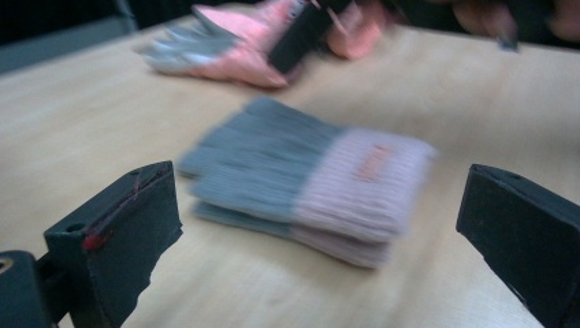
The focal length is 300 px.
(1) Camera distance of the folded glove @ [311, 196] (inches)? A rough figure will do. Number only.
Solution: 6
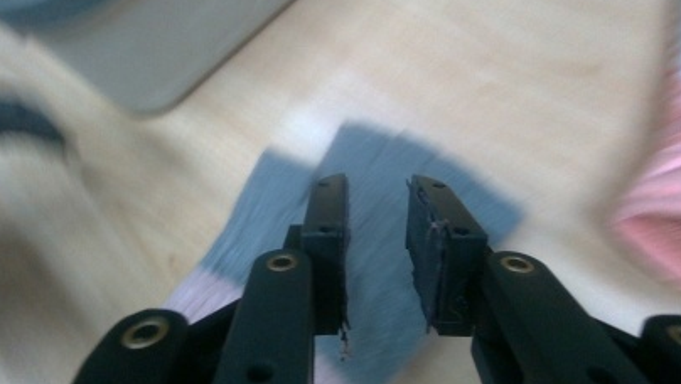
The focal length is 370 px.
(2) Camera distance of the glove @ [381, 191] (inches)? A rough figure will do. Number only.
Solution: 7
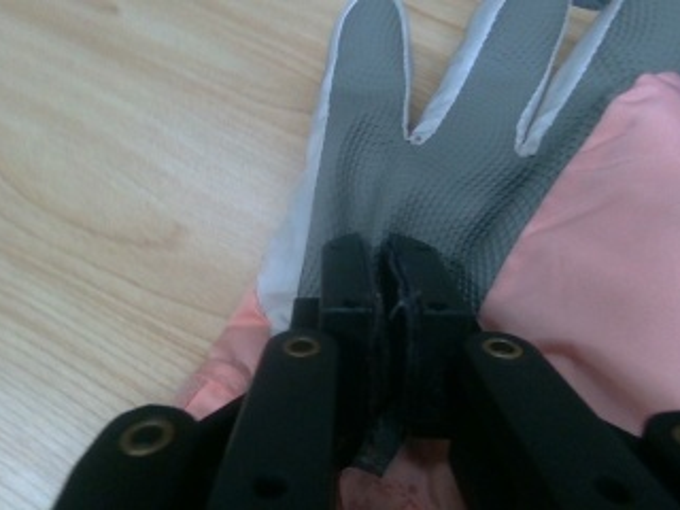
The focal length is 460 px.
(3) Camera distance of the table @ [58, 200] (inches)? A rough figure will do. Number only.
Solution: 5
